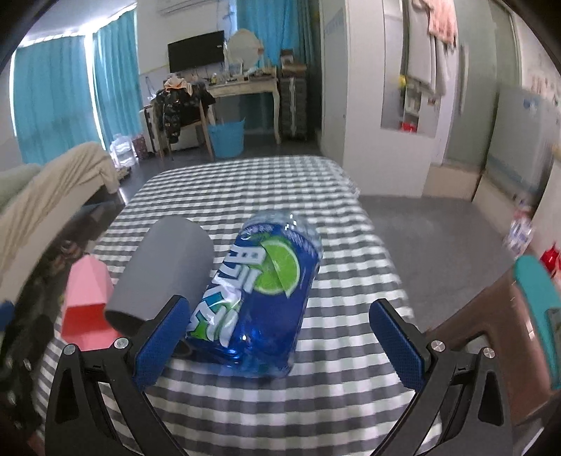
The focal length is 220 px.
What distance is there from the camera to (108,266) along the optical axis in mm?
214

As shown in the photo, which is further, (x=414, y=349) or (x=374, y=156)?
(x=374, y=156)

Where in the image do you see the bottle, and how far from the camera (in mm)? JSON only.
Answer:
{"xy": [259, 298], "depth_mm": 114}

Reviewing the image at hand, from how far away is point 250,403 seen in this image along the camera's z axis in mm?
114

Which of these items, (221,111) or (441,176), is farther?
(221,111)

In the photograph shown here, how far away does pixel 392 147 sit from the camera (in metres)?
1.044

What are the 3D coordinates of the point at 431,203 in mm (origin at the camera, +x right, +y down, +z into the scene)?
(1016, -216, 1194)

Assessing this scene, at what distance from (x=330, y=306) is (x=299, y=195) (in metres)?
0.179

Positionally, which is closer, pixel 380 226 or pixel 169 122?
pixel 380 226

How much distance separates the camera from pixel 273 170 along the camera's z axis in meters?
0.375

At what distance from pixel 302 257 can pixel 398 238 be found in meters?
1.004

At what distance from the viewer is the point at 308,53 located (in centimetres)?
171.7

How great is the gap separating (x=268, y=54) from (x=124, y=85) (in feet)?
6.869

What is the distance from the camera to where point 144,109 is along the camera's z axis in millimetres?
1840

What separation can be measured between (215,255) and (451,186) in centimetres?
166.9

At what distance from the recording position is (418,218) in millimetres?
1078

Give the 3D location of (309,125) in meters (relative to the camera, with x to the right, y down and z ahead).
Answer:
(0.310, -1.180, 2.094)

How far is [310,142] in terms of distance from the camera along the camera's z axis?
2.114 m
